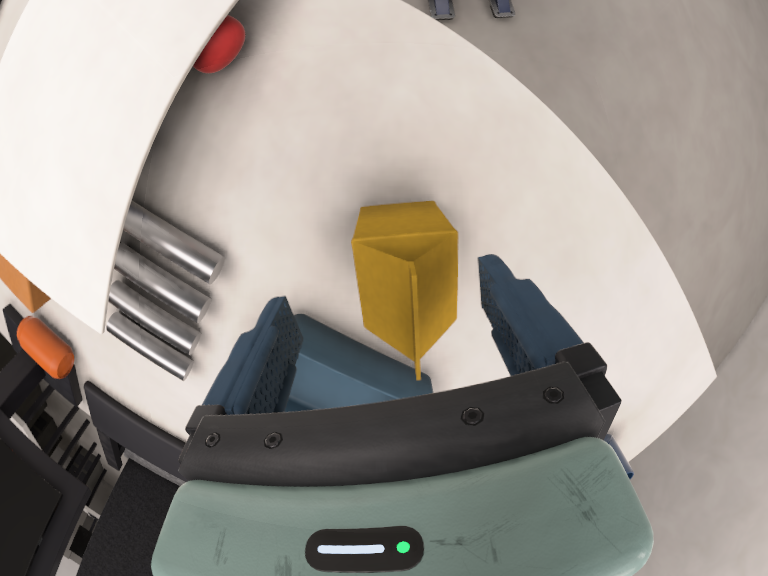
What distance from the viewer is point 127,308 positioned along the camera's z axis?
0.823 feet

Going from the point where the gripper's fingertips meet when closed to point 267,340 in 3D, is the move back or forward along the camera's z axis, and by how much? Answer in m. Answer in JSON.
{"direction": "back", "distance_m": 0.035}

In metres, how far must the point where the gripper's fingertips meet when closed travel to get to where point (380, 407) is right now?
0.09

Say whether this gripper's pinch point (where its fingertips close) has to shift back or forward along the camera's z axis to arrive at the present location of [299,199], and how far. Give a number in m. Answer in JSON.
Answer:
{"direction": "forward", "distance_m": 0.081}

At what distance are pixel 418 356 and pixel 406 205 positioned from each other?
12.7 cm

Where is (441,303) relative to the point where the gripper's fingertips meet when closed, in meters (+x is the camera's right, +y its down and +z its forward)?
(0.031, 0.002, 0.015)

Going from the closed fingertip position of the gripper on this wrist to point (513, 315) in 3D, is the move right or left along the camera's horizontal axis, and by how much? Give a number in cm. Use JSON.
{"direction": "right", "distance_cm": 4.3}

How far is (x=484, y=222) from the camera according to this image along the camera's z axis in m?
0.24

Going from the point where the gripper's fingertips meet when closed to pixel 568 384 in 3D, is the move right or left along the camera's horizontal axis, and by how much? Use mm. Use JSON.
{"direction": "right", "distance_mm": 39}

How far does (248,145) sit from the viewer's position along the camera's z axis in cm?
21.2

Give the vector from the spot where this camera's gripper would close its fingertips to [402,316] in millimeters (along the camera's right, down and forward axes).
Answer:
(9, 8, 2)

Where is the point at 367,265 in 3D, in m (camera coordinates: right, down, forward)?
(-0.009, -0.012, 0.164)

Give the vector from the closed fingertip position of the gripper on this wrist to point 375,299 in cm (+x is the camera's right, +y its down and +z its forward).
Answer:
(-0.5, 0.0, 1.7)

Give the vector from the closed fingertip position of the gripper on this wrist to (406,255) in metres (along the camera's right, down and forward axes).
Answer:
(0.011, -0.023, 0.006)

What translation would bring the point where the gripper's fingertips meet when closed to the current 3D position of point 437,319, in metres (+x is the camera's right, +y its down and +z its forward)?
(0.029, 0.011, 0.016)

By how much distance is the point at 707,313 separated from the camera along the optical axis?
1218mm

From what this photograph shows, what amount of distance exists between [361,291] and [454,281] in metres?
0.05

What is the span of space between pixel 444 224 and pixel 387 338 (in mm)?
74

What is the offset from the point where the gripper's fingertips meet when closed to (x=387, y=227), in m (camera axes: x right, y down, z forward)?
(0.002, -0.042, 0.028)

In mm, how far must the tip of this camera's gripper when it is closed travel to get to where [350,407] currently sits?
90
